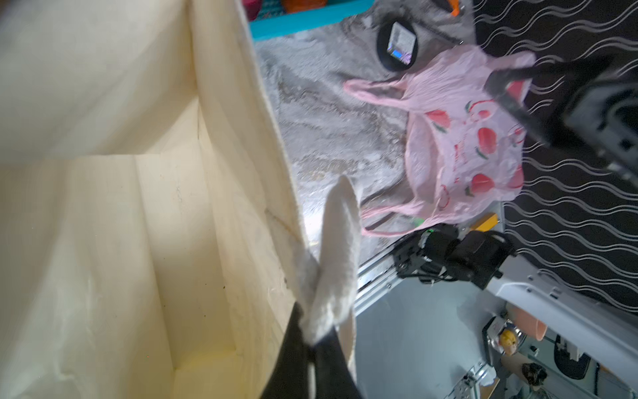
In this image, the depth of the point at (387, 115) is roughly 429 mm.
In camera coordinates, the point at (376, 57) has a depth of 401 mm.
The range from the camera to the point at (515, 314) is 672 mm.
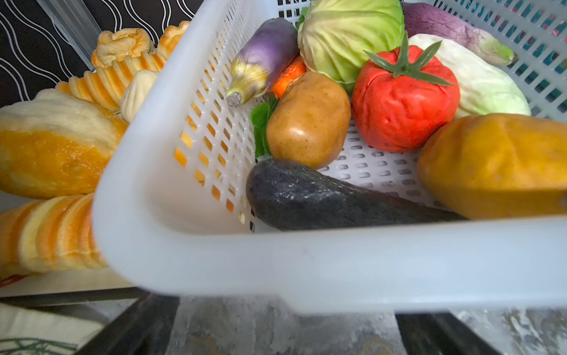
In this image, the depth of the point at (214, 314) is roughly 146 mm.
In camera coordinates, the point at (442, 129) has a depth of 147 mm.
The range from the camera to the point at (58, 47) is 318 mm.
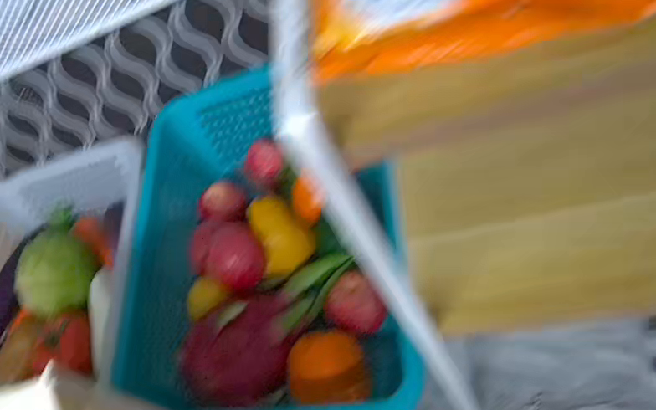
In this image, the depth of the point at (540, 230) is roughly 364 mm.
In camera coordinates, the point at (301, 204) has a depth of 565 mm.
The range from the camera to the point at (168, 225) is 577 mm.
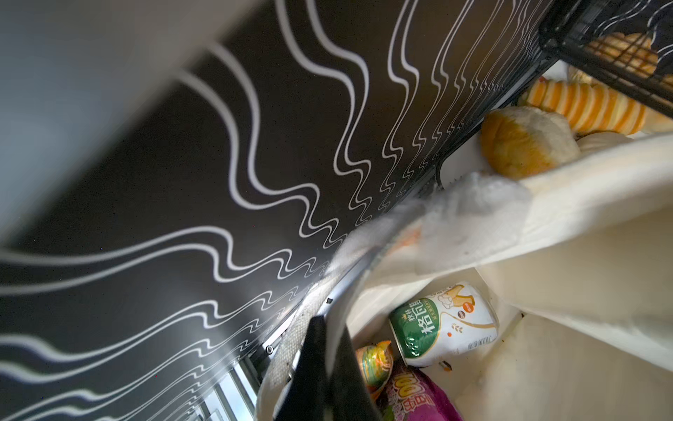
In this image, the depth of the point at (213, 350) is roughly 197 mm.
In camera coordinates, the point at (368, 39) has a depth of 82 mm.
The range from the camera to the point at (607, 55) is 341 mm.
